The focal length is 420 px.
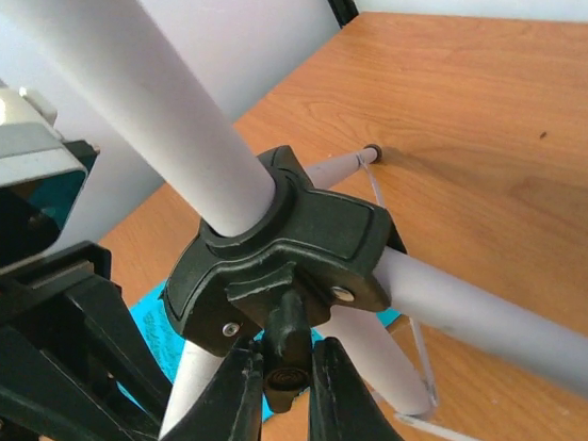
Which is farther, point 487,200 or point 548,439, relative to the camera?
point 487,200

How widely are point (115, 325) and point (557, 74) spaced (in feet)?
1.38

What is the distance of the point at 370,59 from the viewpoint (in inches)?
21.97

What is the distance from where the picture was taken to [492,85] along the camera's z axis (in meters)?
0.41

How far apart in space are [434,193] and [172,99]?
318mm

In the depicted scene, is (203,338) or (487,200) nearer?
(203,338)

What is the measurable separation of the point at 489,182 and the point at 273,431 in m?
0.26

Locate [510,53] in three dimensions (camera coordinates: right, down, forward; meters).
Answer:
(0.224, -0.172, 0.430)

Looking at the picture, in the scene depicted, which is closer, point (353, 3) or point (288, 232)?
point (288, 232)

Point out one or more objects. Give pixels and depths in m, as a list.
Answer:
- small black knob (288, 346): 0.089 m
- hub (293, 245): 0.098 m

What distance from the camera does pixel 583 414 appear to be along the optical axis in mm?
223

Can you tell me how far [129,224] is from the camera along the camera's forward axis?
59.2 centimetres

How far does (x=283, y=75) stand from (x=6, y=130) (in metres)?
0.66

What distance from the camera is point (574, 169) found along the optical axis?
1.026 ft

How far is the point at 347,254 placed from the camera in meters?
0.09

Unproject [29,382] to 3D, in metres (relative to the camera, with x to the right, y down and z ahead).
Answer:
(-0.081, 0.050, 0.125)

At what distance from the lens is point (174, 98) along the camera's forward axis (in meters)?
0.08

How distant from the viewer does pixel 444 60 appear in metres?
0.48
